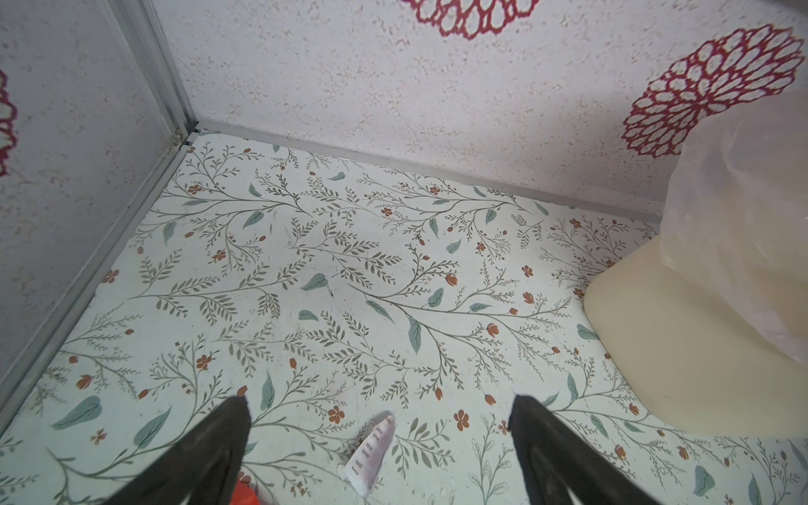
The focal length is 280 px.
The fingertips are 209 mm off the table.
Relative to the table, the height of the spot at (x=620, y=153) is 73 mm.
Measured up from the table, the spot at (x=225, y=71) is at 70 mm.
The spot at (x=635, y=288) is 86 mm above the table.
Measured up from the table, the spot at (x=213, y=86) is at 42 mm.
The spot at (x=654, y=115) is 134 mm above the table.
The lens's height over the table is 314 mm.
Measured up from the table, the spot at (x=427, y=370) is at 0 mm.
